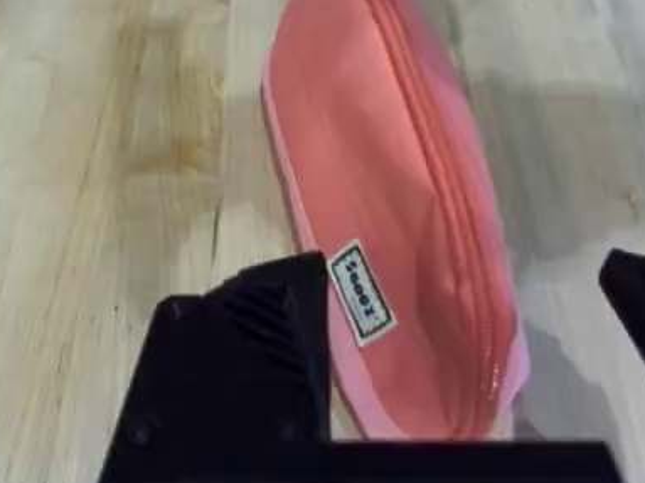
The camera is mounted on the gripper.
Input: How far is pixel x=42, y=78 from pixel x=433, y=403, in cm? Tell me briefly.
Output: The segment joining pixel x=42, y=78 and pixel x=433, y=403 has a length of 26.1 cm.
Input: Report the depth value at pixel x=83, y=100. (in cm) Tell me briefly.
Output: The z-distance from the camera to pixel x=83, y=100 is 32.2 cm.
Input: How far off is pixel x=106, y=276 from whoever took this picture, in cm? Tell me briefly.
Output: Pixel x=106, y=276 lies at roughly 27.8 cm from the camera.
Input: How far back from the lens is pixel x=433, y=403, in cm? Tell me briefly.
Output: The depth of pixel x=433, y=403 is 22.0 cm.
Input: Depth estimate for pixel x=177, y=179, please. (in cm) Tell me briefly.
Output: The camera sees pixel x=177, y=179 at a depth of 30.3 cm.
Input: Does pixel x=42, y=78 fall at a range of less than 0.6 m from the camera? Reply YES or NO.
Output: YES
